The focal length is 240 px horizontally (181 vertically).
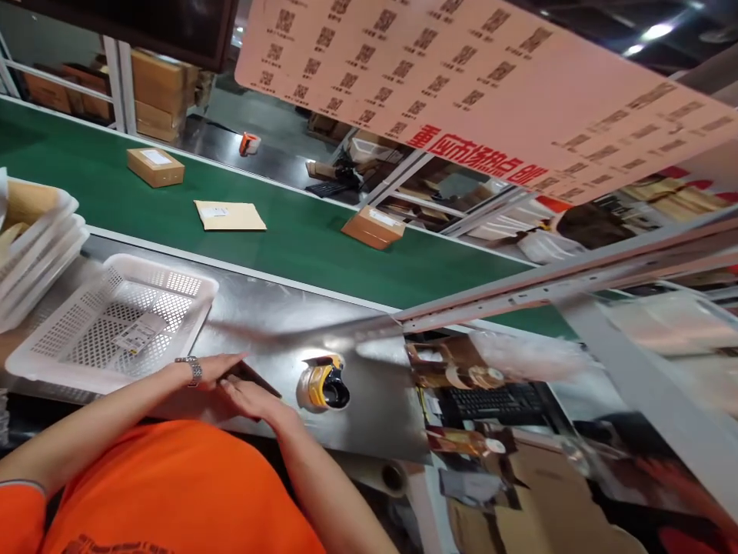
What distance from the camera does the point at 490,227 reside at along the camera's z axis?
2302 mm

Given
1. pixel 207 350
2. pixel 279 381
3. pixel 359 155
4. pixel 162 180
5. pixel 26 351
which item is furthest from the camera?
pixel 359 155

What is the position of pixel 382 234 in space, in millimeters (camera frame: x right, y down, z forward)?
(57, -276, 1372)

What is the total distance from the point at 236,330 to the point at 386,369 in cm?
56.1

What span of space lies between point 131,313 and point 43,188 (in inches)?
17.43

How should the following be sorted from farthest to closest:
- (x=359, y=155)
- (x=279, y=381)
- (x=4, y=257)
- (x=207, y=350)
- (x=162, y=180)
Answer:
(x=359, y=155), (x=162, y=180), (x=279, y=381), (x=207, y=350), (x=4, y=257)

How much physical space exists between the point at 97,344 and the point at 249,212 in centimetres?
87.7

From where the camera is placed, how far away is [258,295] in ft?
2.582

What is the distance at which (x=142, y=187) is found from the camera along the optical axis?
0.769 m

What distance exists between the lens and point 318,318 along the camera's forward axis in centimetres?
90.2

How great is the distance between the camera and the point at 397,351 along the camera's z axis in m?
1.050

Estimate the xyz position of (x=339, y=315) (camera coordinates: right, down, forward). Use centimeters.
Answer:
(-10.1, 19.1, 97.5)

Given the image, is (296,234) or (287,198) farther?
(287,198)

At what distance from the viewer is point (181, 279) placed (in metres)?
0.570

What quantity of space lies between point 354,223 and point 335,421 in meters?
1.076

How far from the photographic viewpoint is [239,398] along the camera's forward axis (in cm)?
41.1

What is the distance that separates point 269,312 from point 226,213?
58.2cm

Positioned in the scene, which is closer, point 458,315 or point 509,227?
point 458,315

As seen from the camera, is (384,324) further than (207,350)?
Yes

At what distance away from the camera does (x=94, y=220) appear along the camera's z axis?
618 mm

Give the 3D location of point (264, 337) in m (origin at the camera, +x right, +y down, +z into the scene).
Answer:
(-0.297, 0.257, 0.719)

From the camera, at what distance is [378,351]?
1000 mm

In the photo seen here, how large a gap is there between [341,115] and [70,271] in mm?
833
